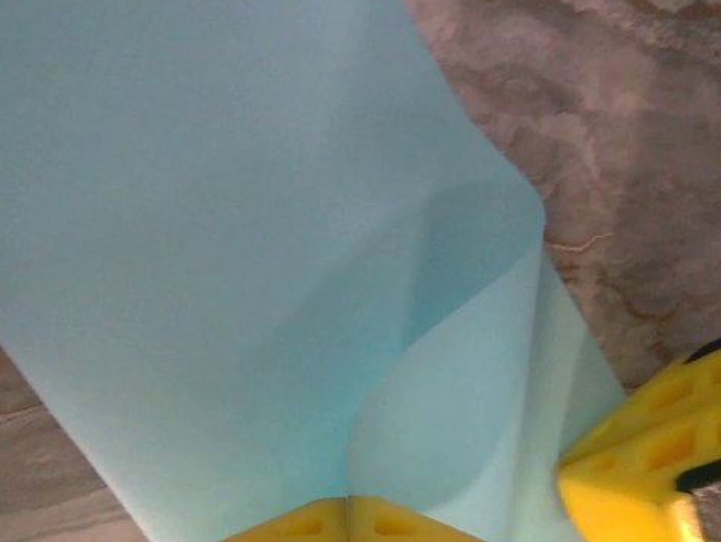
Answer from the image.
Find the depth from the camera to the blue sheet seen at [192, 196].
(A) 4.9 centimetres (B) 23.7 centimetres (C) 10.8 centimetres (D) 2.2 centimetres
(C) 10.8 centimetres
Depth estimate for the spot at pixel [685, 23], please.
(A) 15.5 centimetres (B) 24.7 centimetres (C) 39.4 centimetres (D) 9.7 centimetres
(A) 15.5 centimetres
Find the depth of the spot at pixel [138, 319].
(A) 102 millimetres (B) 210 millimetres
(A) 102 millimetres
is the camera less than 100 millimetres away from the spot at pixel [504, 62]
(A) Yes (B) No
(B) No
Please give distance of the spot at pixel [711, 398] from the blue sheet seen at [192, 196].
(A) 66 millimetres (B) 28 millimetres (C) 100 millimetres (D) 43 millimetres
(C) 100 millimetres
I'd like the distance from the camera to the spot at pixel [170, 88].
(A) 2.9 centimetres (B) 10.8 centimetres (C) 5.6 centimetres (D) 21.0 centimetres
(B) 10.8 centimetres
